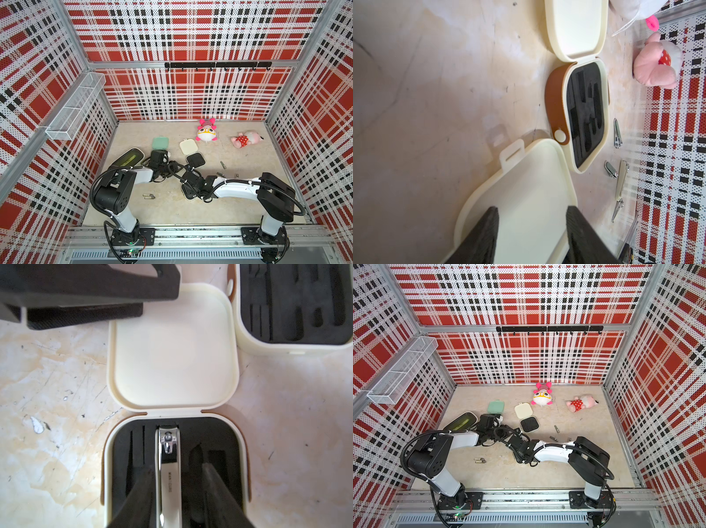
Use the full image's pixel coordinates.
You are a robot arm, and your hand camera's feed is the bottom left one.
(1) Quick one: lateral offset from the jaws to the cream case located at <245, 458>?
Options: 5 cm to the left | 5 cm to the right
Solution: 5 cm to the right
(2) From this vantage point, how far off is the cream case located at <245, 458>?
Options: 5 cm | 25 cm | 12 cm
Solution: 12 cm
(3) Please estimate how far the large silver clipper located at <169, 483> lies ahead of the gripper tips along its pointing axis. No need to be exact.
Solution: 1 cm
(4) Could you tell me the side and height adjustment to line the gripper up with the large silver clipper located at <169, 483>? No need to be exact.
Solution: 1 cm to the left; 2 cm down
